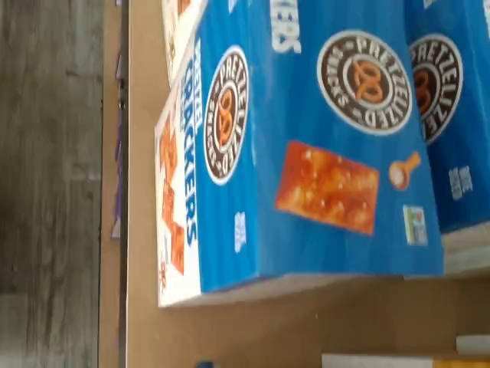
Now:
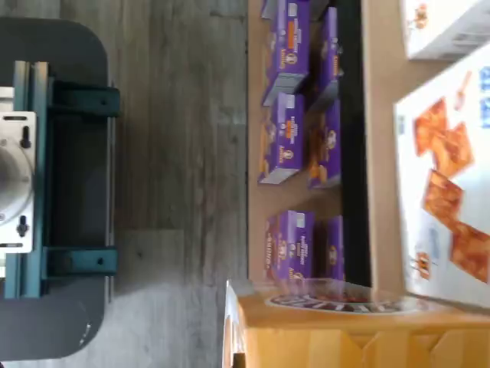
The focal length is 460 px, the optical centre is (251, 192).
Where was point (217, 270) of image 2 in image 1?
[66, 335]
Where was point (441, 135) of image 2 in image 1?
[167, 147]
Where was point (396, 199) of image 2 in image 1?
[154, 217]
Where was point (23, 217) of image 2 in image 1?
out of view
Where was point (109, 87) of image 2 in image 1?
out of view
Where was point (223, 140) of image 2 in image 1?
[77, 196]
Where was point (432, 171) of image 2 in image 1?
[165, 181]
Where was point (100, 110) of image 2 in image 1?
out of view
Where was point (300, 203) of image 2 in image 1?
hidden
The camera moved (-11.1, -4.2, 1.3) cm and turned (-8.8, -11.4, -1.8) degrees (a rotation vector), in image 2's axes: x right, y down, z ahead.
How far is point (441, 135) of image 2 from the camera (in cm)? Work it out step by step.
Match in image 1: (167, 147)
Lens distortion: small
Corrected for the turn = (167, 147) rotated by (8.8, 11.4, 1.8) degrees = (261, 74)
Parallax in x = 261 - 441 = -180 px
Pixels from centre = 261 - 251 = 10 px
Depth = (focal length * move right - pixels from centre * move ahead) / parallax = (460 * (-11.1) - 10 * 1.3) / (-180) = (-5106 - 13) / (-180) = -5119 / (-180) = 28.4 cm
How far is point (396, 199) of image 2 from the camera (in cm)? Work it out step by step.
Match in image 1: (154, 217)
Lens distortion: small
Corrected for the turn = (154, 217) rotated by (8.8, 11.4, 1.8) degrees = (247, 145)
Parallax in x = 247 - 396 = -149 px
Pixels from centre = 247 - 251 = -4 px
Depth = (focal length * move right - pixels from centre * move ahead) / parallax = (460 * (-11.1) - (-4) * 1.3) / (-149) = (-5106 - (-5.2)) / (-149) = -5100.8 / (-149) = 34.2 cm
